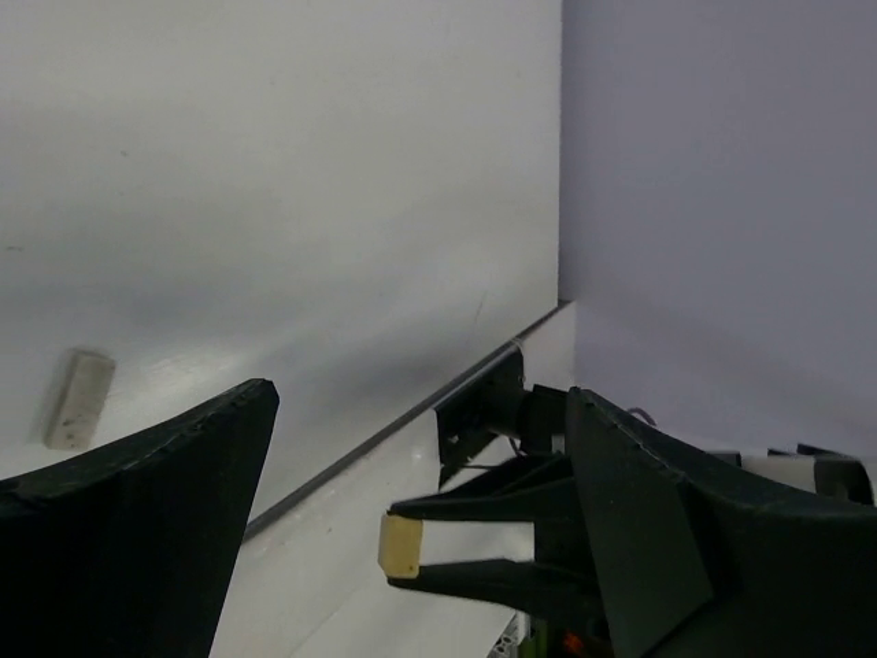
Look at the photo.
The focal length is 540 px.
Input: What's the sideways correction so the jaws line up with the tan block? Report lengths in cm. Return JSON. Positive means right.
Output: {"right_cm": -0.8}
